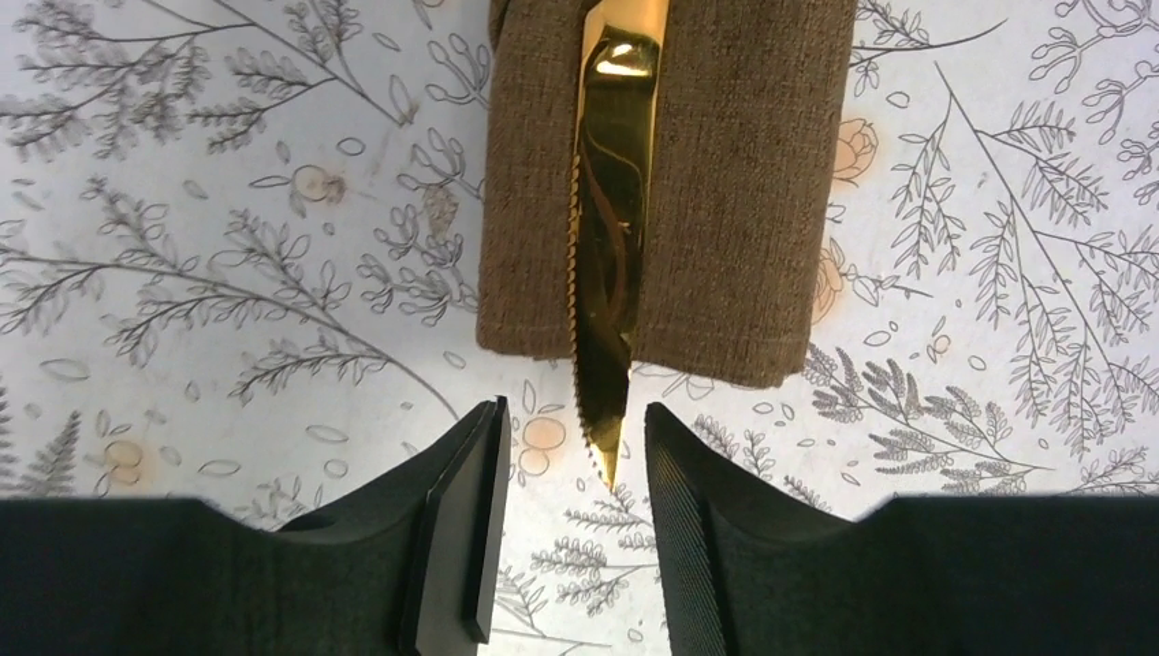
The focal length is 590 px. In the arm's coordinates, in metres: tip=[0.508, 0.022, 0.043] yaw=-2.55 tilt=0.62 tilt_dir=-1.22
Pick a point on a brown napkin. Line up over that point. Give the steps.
Brown napkin: at (755, 64)
Going straight down, the gripper lands at: (561, 375)
Error right in the picture ≈ 0.041 m
Error up in the picture ≈ 0.080 m
Picture right, in the arm's axes = (cos(yaw), sin(yaw)) = (cos(-2.55), sin(-2.55)) = (-0.830, -0.558)
Picture up, in the arm's axes = (-sin(yaw), cos(yaw)) = (0.558, -0.830)
Move = error right × picture right + error up × picture up = 0.041 × (-0.830, -0.558) + 0.080 × (0.558, -0.830) = (0.011, -0.089) m
Target = tip + move = (0.508, 0.022) + (0.011, -0.089) = (0.519, -0.067) m
Length of the move = √(0.011² + (-0.089)²) = 0.090 m
Already lined up (within 0.02 m)? 0.090 ≥ 0.02, so no
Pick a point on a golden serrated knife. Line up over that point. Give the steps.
Golden serrated knife: at (625, 53)
Going straight down, the gripper lands at: (561, 375)
Error right in the picture ≈ 0.013 m
Error up in the picture ≈ 0.083 m
Picture right, in the arm's axes = (cos(yaw), sin(yaw)) = (cos(-2.55), sin(-2.55)) = (-0.830, -0.558)
Picture up, in the arm's axes = (-sin(yaw), cos(yaw)) = (0.558, -0.830)
Move = error right × picture right + error up × picture up = 0.013 × (-0.830, -0.558) + 0.083 × (0.558, -0.830) = (0.036, -0.076) m
Target = tip + move = (0.508, 0.022) + (0.036, -0.076) = (0.544, -0.054) m
Length of the move = √(0.036² + (-0.076)²) = 0.084 m
Already lined up (within 0.02 m)? 0.084 ≥ 0.02, so no
